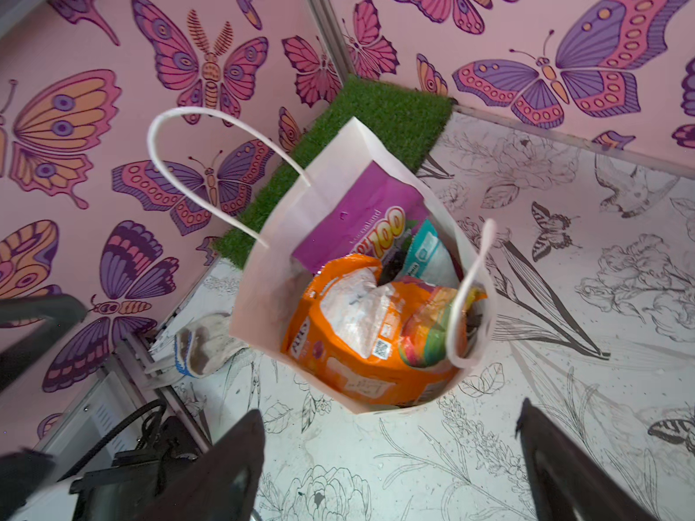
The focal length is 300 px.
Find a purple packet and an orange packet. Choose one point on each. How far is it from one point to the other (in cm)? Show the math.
Purple packet: pixel (378, 215), depth ≈ 28.4 cm
Orange packet: pixel (367, 334), depth ≈ 21.1 cm
Gap across the image ≈ 8.9 cm
Depth gap = 28.4 − 21.1 = 7.3 cm
Straight-line distance = √(gap across the image² + depth gap²) = √(8.9² + 7.3²) = 11.5 cm
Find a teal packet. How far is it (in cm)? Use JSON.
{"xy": [428, 264], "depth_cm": 28.3}
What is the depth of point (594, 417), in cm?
35.4
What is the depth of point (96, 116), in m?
0.434
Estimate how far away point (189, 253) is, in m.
0.631
